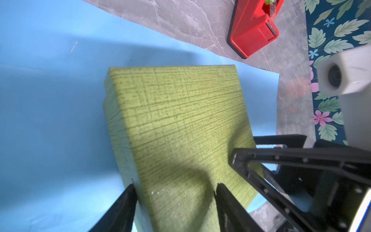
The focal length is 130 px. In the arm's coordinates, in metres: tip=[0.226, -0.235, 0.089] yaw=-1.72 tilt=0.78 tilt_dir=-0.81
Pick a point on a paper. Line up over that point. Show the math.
Paper: at (50, 100)
Going straight down, the gripper lands at: (176, 191)
Gap right in the picture ≈ -0.089 m
Gap up in the picture ≈ 0.069 m
Picture right, in the arm's axes = (cos(yaw), sin(yaw)) = (cos(-1.72), sin(-1.72)) = (-0.149, -0.989)
Picture up, in the arm's axes = (-sin(yaw), cos(yaw)) = (0.989, -0.149)
Move = gap right · picture right + gap up · picture up = -0.089 · (-0.149, -0.989) + 0.069 · (0.989, -0.149) = (0.082, 0.078) m
New position = tip + move = (0.226, -0.235) + (0.082, 0.078) = (0.308, -0.157) m
Length of the move = √(0.082² + 0.078²) = 0.113 m
Lined up before the move (within 0.02 m)? 0.113 ≥ 0.02, so no
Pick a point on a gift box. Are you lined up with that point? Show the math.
Gift box: at (176, 120)
Going straight down, the gripper lands at: (176, 191)
Gap right in the picture ≈ -0.006 m
Gap up in the picture ≈ 0.048 m
Picture right, in the arm's axes = (cos(yaw), sin(yaw)) = (cos(-1.72), sin(-1.72)) = (-0.149, -0.989)
Picture up, in the arm's axes = (-sin(yaw), cos(yaw)) = (0.989, -0.149)
Move = gap right · picture right + gap up · picture up = -0.006 · (-0.149, -0.989) + 0.048 · (0.989, -0.149) = (0.048, -0.001) m
New position = tip + move = (0.226, -0.235) + (0.048, -0.001) = (0.274, -0.236) m
Length of the move = √(0.048² + (-0.001)²) = 0.048 m
Lined up (within 0.02 m)? 0.048 ≥ 0.02, so no
